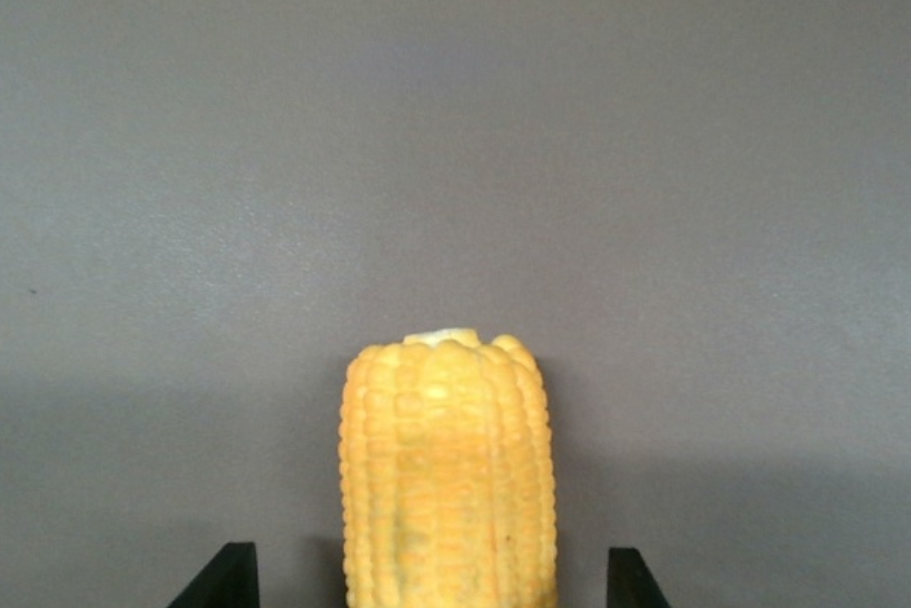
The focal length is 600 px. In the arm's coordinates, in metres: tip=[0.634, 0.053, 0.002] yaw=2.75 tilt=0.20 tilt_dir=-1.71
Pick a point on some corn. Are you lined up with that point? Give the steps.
Corn: at (447, 483)
Going straight down, the gripper lands at: (437, 560)
Error right in the picture ≈ 0.006 m
Error up in the picture ≈ 0.027 m
Picture right, in the arm's axes = (cos(yaw), sin(yaw)) = (cos(2.75), sin(2.75)) = (-0.924, 0.382)
Picture up, in the arm's axes = (-sin(yaw), cos(yaw)) = (-0.382, -0.924)
Move = error right * picture right + error up * picture up = 0.006 * (-0.924, 0.382) + 0.027 * (-0.382, -0.924) = (-0.016, -0.023) m
New position = tip + move = (0.634, 0.053) + (-0.016, -0.023) = (0.618, 0.030) m
Length of the move = sqrt((-0.016)^2 + (-0.023)^2) = 0.028 m
Lined up (within 0.02 m)? 0.028 >= 0.02, so no
